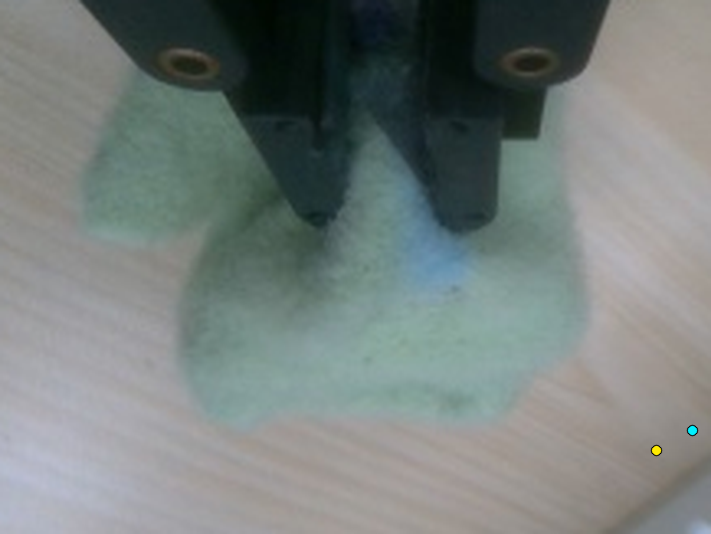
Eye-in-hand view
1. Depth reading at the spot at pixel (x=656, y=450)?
Approximately 22.1 centimeters
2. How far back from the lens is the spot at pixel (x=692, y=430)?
Approximately 21.6 centimeters
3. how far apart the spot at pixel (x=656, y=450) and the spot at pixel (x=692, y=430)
Approximately 1.3 centimeters
